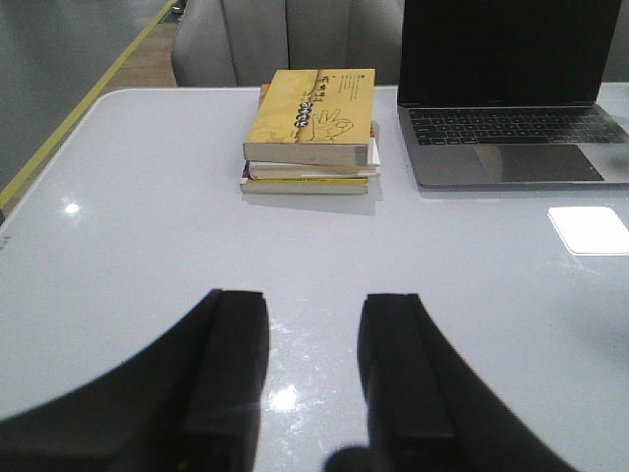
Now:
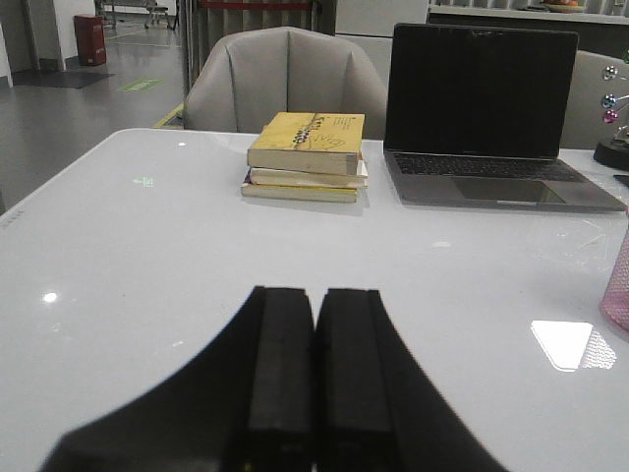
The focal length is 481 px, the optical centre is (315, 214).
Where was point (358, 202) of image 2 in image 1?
[369, 192]
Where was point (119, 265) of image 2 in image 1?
[115, 312]
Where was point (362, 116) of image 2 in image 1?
[372, 72]
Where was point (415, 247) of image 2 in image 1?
[433, 260]
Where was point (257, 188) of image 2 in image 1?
[258, 184]
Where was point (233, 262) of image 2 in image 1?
hidden
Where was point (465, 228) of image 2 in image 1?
[489, 226]
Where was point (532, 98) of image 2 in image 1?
[571, 36]
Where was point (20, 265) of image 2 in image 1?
[12, 321]
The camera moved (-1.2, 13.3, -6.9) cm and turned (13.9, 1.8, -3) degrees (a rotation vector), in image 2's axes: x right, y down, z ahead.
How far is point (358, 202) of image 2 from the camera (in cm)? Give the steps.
In image 1: (369, 192)
Lens distortion: small
Corrected for the turn = (369, 192) rotated by (-13.9, -1.8, 3) degrees = (353, 312)
Disparity in y = 312 − 202 = 110 px
Pixels from centre = 312 − 214 = 98 px
Depth = (focal length × move down − pixels from centre × move ahead) / disparity = (481 × 13.3 − 98 × (-6.9)) / 110 = (6397.3 − (-676.2)) / 110 = 7073.5 / 110 = 64.3 cm
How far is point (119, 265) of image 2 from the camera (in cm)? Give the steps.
In image 1: (115, 312)
Lens distortion: small
Corrected for the turn = (115, 312) rotated by (-13.9, -1.8, 3) degrees = (71, 432)
Disparity in y = 432 − 265 = 167 px
Pixels from centre = 432 − 214 = 218 px
Depth = (focal length × move down − pixels from centre × move ahead) / disparity = (481 × 13.3 − 218 × (-6.9)) / 167 = (6397.3 − (-1504.2)) / 167 = 7901.5 / 167 = 47.3 cm
